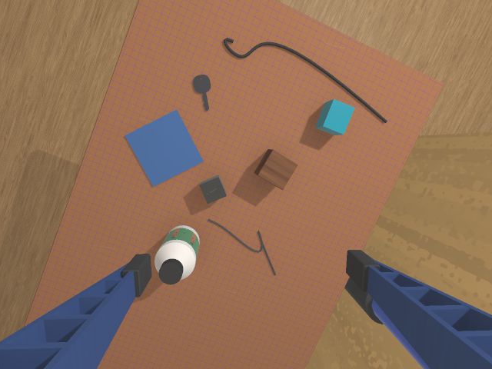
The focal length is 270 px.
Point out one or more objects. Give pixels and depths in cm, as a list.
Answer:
- bottle (177, 255): 36.5 cm
- key (202, 88): 42.9 cm
- tile (165, 147): 43.6 cm
- block (275, 168): 41.5 cm
- cube (213, 189): 42.3 cm

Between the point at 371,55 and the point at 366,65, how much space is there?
0.017m

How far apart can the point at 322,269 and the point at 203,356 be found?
27.3 centimetres

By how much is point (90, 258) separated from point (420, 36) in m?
1.571

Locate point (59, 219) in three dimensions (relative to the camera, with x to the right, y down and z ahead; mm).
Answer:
(-873, 163, 1236)

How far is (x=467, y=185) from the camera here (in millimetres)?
605

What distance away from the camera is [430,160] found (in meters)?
0.736

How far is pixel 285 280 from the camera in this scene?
49.3 centimetres

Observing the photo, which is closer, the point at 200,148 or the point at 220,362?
the point at 200,148

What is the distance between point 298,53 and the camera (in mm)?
435

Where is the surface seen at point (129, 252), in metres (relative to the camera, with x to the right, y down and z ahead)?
(-0.201, 0.115, 0.458)

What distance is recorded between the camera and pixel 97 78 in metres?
1.166

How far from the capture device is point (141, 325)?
47.9 cm

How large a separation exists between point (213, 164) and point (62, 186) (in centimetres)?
110.0

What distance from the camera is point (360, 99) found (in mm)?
455

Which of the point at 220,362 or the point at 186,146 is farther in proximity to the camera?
the point at 220,362

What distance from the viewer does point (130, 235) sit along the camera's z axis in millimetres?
454
